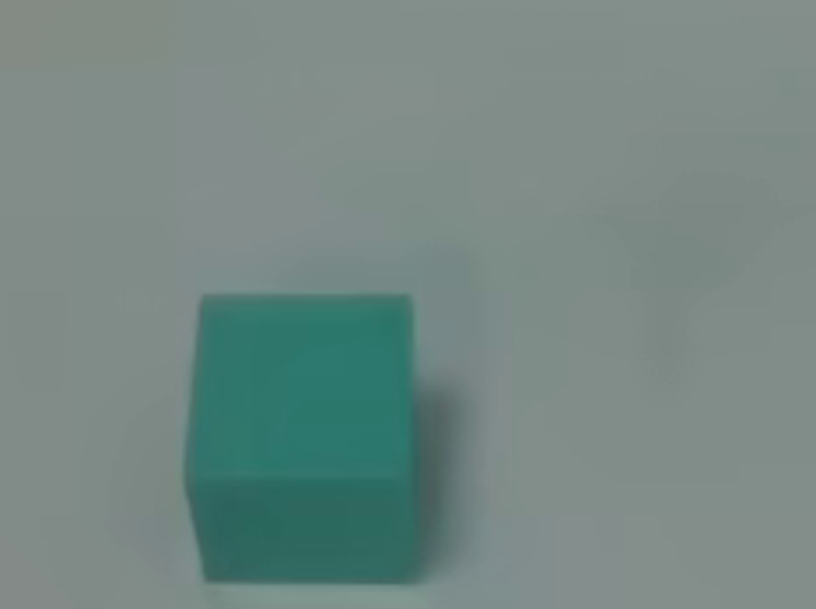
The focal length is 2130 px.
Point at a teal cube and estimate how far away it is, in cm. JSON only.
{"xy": [302, 393], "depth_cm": 38.3}
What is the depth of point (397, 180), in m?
0.457
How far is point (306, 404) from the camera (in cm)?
38.2
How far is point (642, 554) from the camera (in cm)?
40.0
